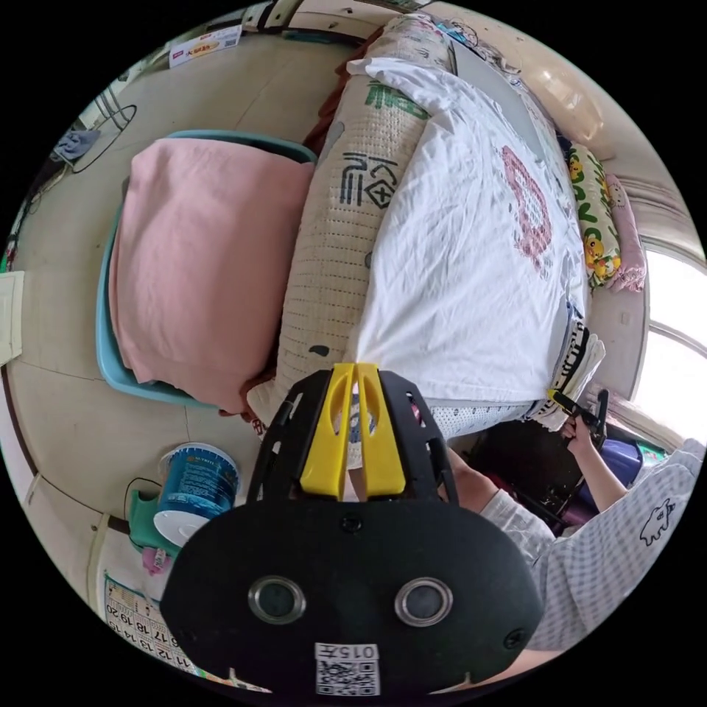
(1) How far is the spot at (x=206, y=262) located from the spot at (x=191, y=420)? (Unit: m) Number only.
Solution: 0.709
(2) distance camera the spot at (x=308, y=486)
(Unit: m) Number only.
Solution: 0.060
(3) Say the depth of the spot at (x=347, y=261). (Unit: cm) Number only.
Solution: 20.5
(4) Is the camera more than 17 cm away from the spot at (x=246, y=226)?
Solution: Yes.
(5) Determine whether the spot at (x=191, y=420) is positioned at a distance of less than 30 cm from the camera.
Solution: No.
